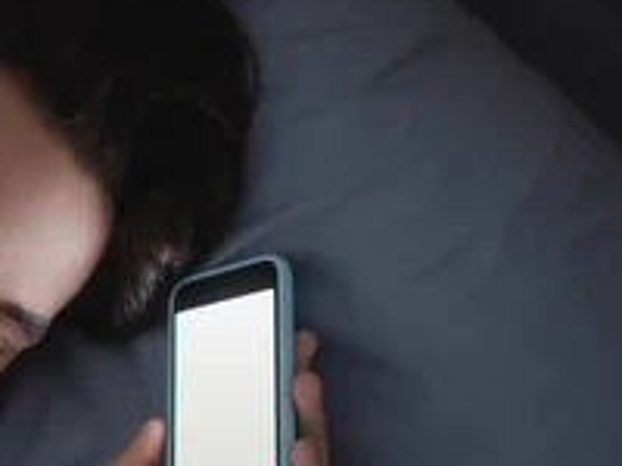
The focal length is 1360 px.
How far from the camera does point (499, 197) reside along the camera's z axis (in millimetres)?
821

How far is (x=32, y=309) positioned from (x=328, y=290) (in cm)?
19

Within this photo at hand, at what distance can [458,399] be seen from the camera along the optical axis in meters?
0.80

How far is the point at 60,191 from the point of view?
0.83 m

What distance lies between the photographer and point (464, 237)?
0.82 meters

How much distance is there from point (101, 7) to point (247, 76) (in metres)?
0.12

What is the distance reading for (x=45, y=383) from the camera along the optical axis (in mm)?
918

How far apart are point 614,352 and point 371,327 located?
0.49ft

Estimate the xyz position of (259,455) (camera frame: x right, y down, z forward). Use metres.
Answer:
(-0.03, 0.13, 0.80)

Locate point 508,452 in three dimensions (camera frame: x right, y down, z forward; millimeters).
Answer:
(110, 123, 773)

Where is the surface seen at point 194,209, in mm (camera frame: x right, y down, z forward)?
(-78, -15, 897)

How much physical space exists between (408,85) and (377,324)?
154 millimetres

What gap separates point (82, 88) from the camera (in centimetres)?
88

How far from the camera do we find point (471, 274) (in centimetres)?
81

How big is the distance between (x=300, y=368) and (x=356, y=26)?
230mm

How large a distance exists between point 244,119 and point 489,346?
0.24m

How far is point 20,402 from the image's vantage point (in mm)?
915

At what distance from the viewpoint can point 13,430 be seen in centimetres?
91
